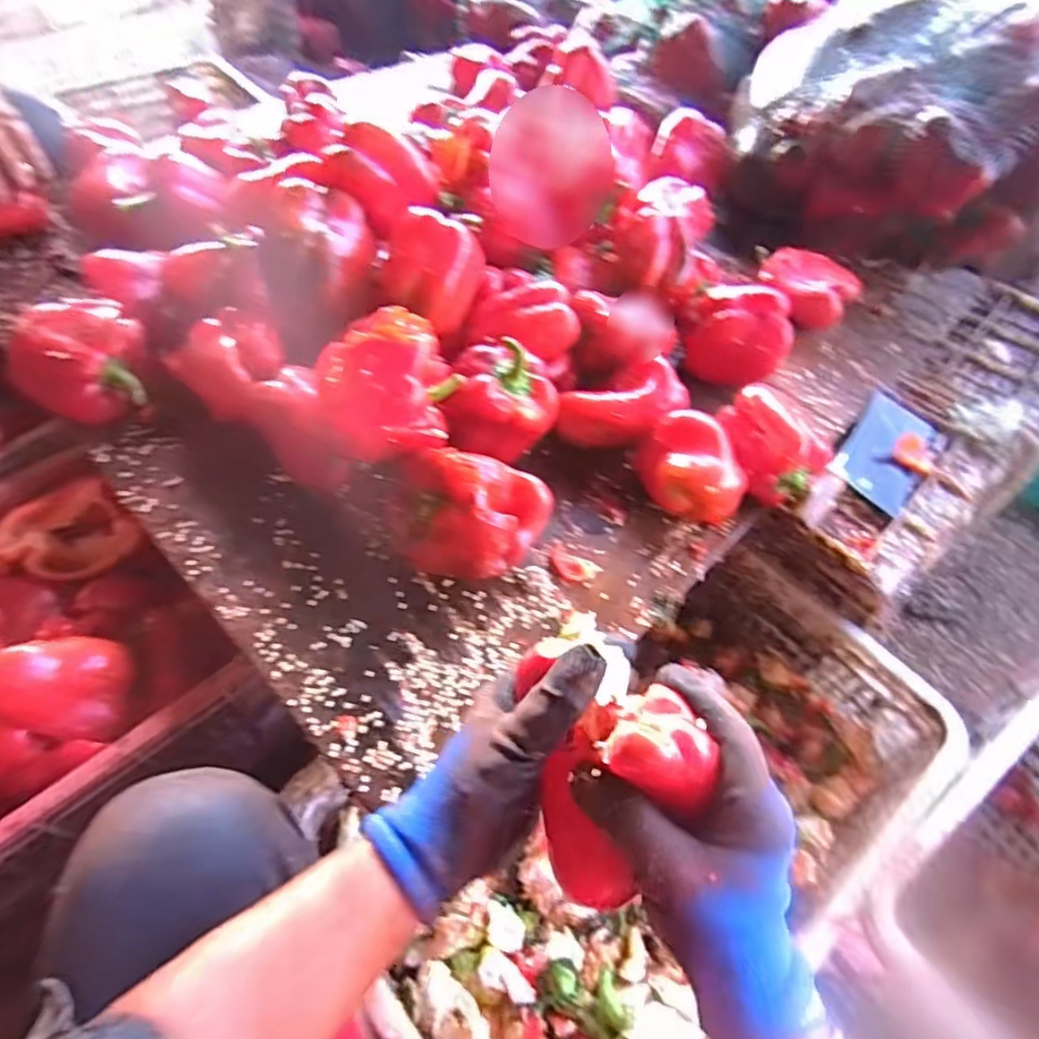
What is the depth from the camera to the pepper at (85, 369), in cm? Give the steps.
Edges: (6, 359), (145, 359)
Actual size across the view: about 13.2 cm
Apparent size = 145 - 6 = 139 px
Focal length: about 640 px
Distance from the camera = focal length * actual size / apparent size = 640 * 13.2 / 139 = 60.8 cm
